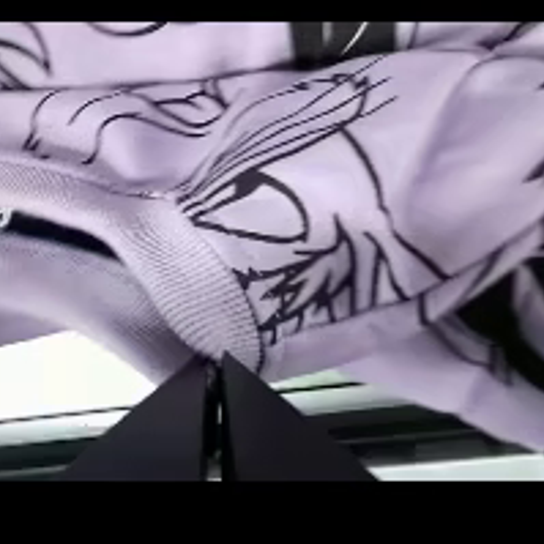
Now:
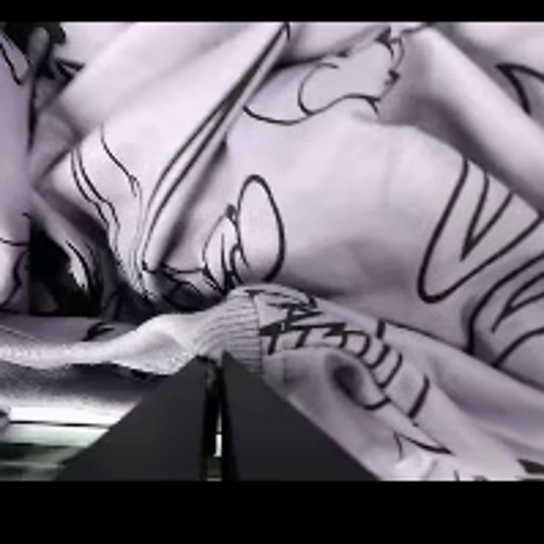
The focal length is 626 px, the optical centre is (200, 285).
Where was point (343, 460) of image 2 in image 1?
on the gripper
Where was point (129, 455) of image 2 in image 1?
on the gripper
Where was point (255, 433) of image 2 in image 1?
on the gripper
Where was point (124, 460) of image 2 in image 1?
on the gripper
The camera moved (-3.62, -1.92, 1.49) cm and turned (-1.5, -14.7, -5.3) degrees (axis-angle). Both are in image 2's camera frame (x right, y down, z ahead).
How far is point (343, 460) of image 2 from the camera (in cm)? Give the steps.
Same point in image 1: it moves with the camera, so can't triangulate
Depth by eye: about 13.0 cm
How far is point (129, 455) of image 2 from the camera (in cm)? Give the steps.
Same point in image 1: it moves with the camera, so can't triangulate
Depth by eye: about 13.0 cm
